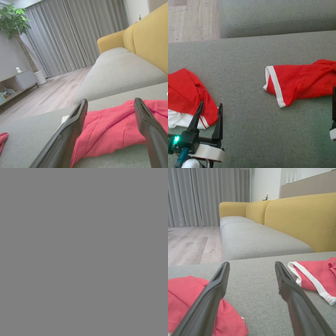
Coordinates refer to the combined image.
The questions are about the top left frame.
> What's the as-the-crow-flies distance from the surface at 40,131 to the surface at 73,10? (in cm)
About 368.4 cm, straight-line.
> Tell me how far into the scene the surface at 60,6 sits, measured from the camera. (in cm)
The camera is 342.0 cm from the surface at 60,6.
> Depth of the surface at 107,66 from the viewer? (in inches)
I'd say 39.8 in.
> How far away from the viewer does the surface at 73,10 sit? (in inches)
About 133.0 in from the camera.
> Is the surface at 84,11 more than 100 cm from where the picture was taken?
yes
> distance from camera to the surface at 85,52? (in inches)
Maybe 145.8 in.
